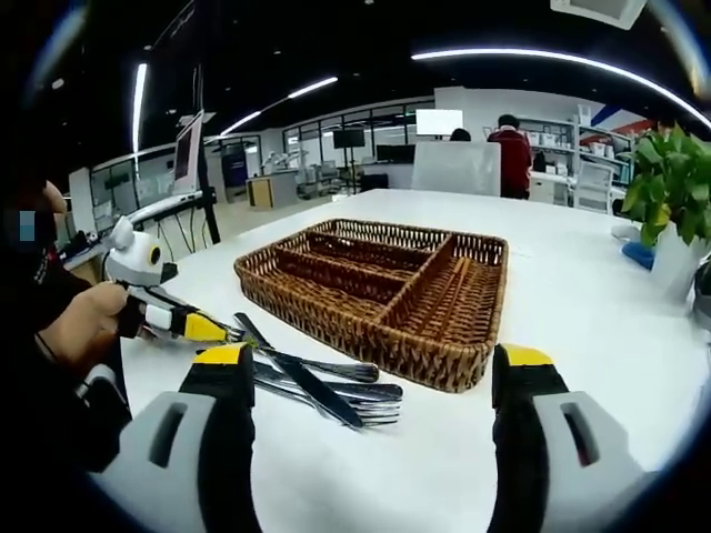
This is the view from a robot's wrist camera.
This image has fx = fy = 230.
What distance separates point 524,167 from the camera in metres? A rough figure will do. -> I'd say 1.6 m.
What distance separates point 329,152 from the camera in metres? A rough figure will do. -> I'd say 5.0 m.
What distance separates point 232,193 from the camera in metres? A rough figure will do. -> I'd say 5.1 m.
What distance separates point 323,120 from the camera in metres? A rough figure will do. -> I'd say 4.9 m.
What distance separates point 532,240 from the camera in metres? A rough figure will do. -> I'd say 0.4 m.
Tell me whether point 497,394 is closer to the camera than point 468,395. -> yep
